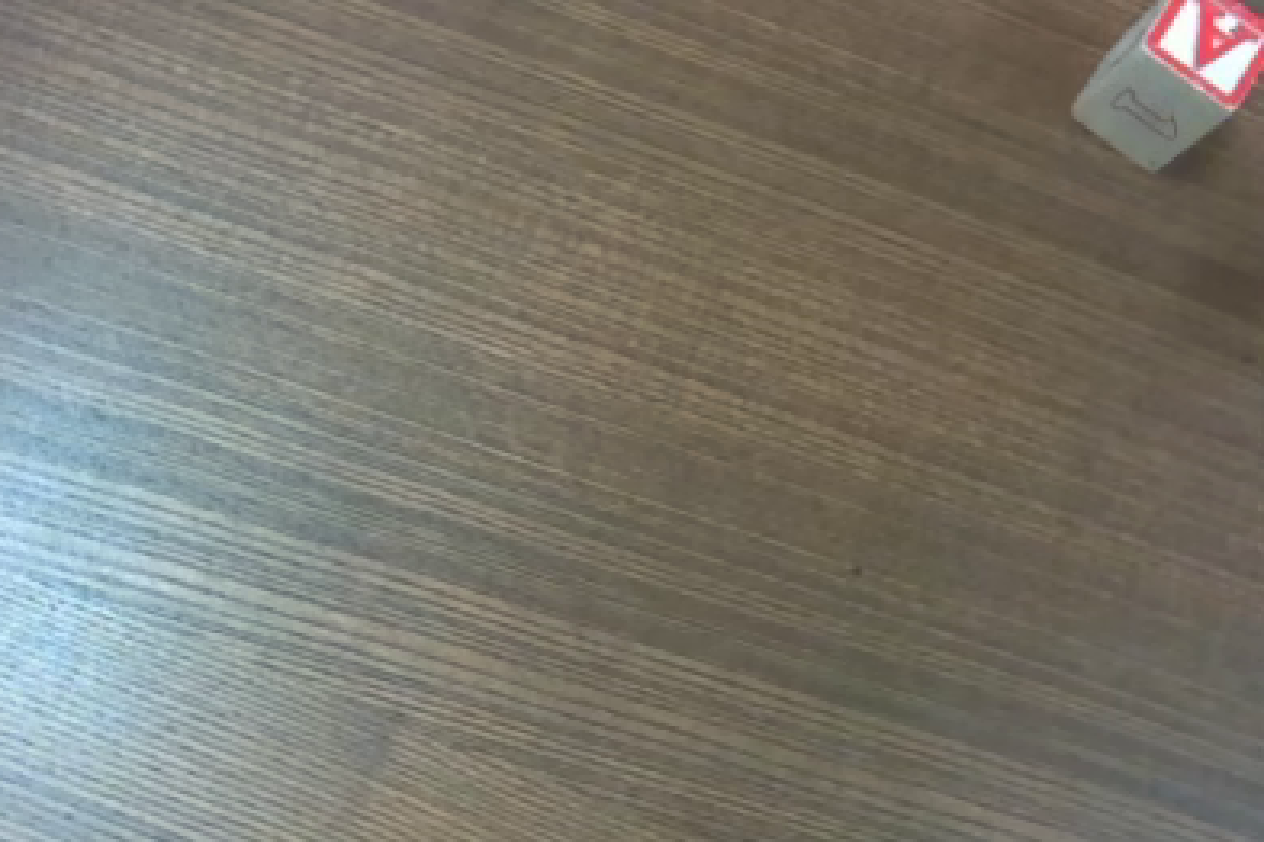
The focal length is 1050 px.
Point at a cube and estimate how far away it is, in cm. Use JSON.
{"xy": [1169, 85], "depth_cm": 26.7}
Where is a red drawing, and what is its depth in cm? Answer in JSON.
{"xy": [1214, 36], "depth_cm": 26.6}
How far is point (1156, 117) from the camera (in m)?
0.277
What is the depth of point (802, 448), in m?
0.262
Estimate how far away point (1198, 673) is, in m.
0.263
